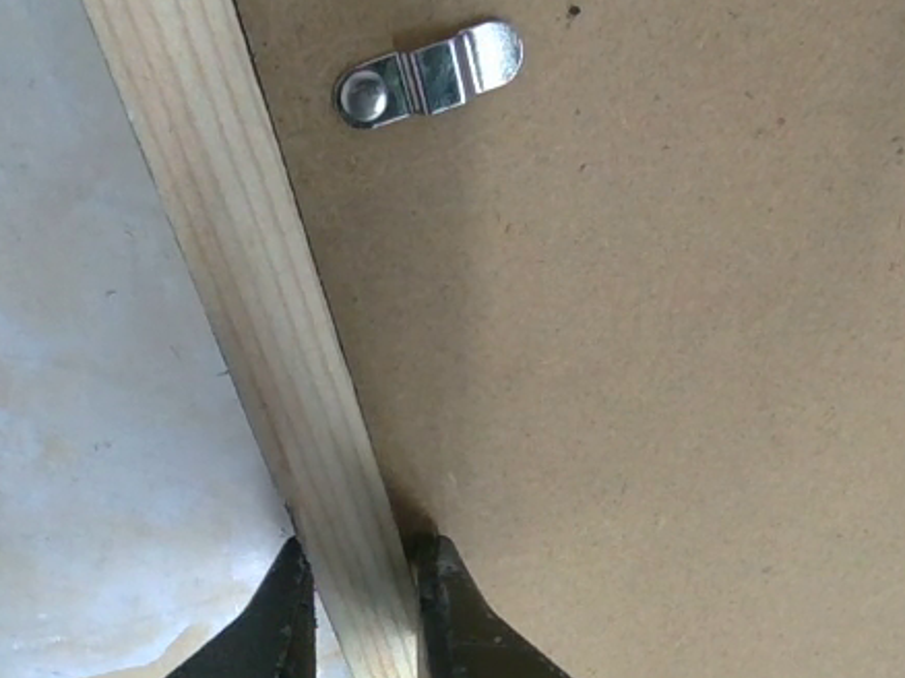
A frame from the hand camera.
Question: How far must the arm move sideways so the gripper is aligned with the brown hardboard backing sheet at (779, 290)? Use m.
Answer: Right by 0.064m

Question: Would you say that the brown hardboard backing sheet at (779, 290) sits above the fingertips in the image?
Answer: Yes

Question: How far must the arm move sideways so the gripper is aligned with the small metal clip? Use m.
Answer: Right by 0.007m

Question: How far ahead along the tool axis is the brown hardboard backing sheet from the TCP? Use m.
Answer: Roughly 0.028m

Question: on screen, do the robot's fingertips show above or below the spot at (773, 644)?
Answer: Above

